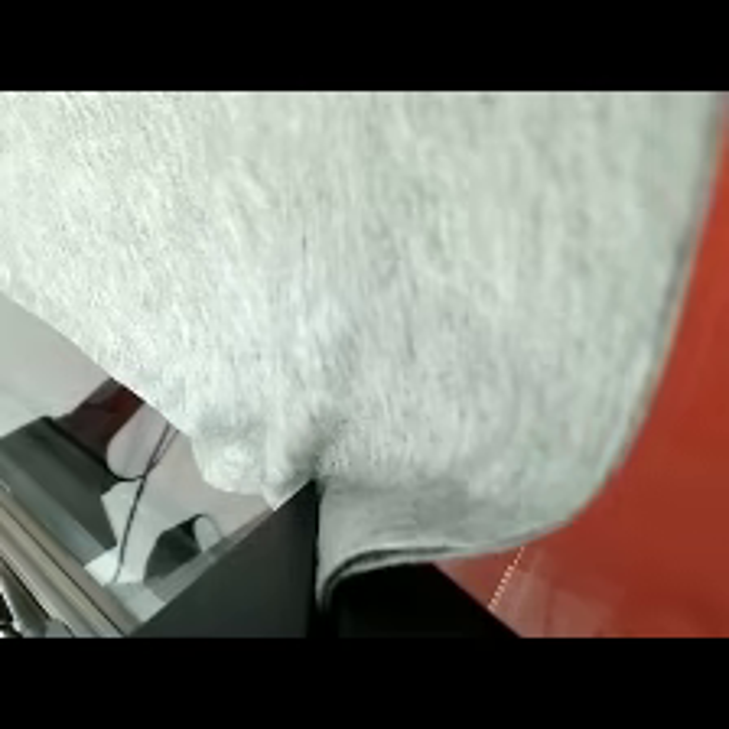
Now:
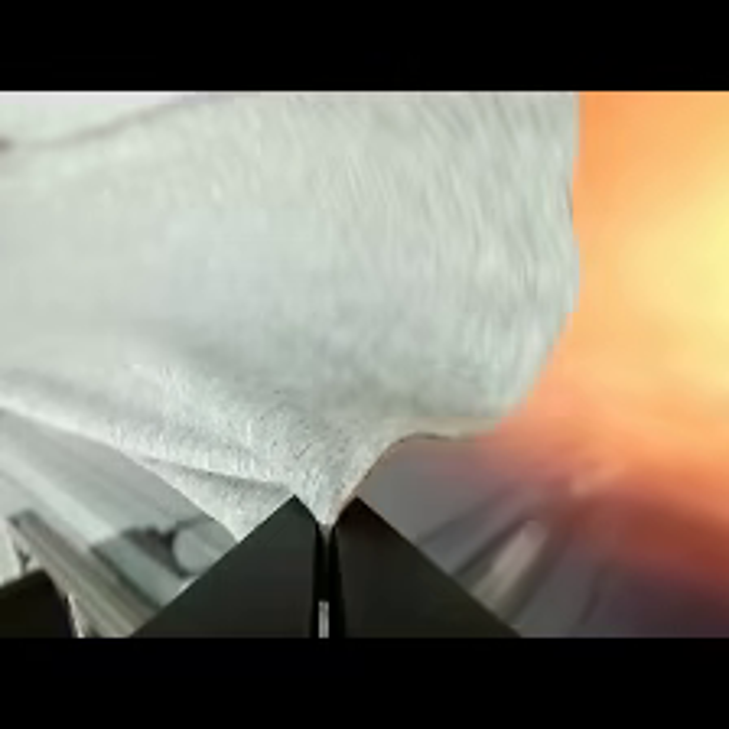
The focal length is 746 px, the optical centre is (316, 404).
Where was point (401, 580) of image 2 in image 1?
on the gripper
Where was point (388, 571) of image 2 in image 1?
on the gripper
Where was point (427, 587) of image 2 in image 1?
on the gripper
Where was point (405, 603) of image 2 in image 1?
on the gripper
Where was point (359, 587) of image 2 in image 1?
on the gripper
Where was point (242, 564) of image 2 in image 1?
on the gripper
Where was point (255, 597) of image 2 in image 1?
on the gripper
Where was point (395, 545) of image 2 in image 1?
on the gripper
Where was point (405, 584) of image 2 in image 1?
on the gripper
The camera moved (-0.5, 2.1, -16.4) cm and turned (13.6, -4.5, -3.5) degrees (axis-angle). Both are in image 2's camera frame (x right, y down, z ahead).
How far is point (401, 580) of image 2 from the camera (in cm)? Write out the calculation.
Match in image 1: it moves with the camera, so can't triangulate
Depth ≈ 11.6 cm
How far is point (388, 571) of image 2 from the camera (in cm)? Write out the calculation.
Match in image 1: it moves with the camera, so can't triangulate
Depth ≈ 12.0 cm
